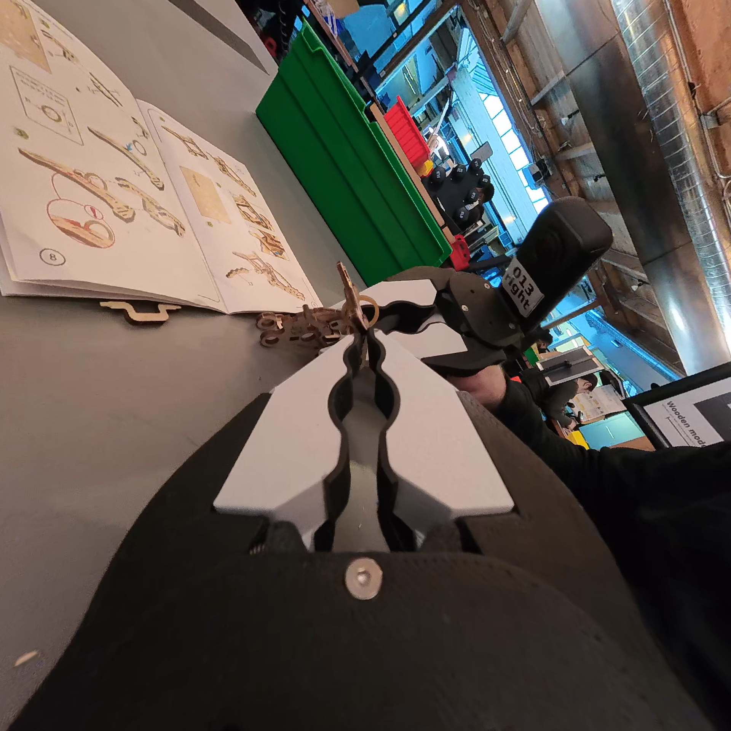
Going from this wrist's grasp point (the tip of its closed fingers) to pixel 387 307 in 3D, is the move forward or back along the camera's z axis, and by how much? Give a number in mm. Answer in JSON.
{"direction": "forward", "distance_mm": 58}

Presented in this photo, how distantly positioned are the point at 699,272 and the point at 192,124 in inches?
209.71

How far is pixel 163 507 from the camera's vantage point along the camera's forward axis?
2.50 inches

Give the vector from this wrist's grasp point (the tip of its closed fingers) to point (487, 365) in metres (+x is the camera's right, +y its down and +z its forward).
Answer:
(0.086, 0.015, 0.063)

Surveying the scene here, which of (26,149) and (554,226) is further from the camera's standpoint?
(554,226)

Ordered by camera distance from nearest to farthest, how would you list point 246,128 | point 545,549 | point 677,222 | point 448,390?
point 545,549
point 448,390
point 246,128
point 677,222

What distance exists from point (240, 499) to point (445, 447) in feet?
0.160

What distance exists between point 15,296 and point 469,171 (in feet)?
6.395

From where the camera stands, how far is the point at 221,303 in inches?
6.93

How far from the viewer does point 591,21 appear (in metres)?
2.924

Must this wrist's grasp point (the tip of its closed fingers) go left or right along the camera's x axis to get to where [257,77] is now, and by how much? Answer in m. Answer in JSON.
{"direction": "left", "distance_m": 0.159}

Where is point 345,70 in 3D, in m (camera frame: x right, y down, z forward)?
(-0.216, -3.187, 3.310)

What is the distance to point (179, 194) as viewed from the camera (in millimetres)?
192

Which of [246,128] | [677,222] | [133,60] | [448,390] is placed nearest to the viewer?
[448,390]

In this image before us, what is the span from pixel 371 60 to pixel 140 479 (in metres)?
3.917

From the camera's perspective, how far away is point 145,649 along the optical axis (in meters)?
0.042

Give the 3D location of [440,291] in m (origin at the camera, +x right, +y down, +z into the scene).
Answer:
(0.059, -0.058, 0.240)

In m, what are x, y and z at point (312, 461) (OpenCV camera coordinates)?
(-0.013, 0.023, 0.073)

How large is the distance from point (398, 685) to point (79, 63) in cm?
27.9

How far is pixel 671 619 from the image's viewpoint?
0.230 m

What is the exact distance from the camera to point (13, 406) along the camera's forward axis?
0.091 meters

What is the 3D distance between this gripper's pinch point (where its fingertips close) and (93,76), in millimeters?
204

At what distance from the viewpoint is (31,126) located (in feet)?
0.400

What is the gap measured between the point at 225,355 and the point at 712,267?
16.010 ft

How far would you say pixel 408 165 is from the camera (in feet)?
5.012

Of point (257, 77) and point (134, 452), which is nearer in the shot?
point (134, 452)

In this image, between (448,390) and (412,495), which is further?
(448,390)
